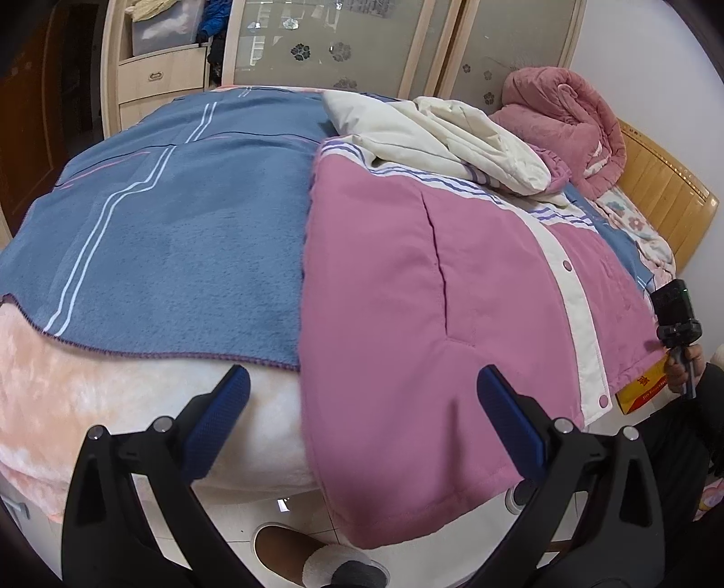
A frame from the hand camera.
Q1. What's the distance to the blue blanket at (181, 235) from the camera position in centimetres? It may not be in the frame, in which case answer "unknown".
A1. That's 15.0 centimeters.

Q2. How far would I have to move to get from the spot at pixel (498, 157) to the spot at pixel (510, 400) in a straight line in centimetres?
A2. 33.6 centimeters

Q3. Locate the pink jacket and estimate the distance from the camera (centimetres). It may not be in the frame, in which case answer "unknown".
A3. (430, 316), 14.8 centimeters

Q4. Please tell me the depth of the spot at pixel (553, 242) as seen from the camera. (in centimetres)
A4. Approximately 28.0 centimeters.

